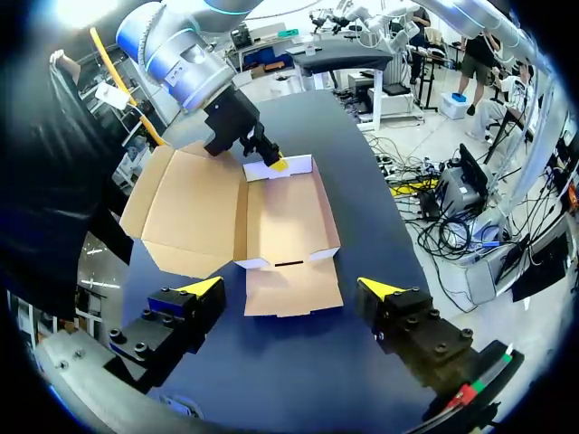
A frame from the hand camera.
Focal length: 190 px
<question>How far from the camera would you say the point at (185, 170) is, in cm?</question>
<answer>27</answer>
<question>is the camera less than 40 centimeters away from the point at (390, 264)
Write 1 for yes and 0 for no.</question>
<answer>1</answer>
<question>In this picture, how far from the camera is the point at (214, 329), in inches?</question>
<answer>10</answer>
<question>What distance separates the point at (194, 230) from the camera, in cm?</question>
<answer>24</answer>
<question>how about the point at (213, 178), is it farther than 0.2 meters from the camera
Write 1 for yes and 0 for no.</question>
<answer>1</answer>
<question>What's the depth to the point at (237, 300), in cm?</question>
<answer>28</answer>
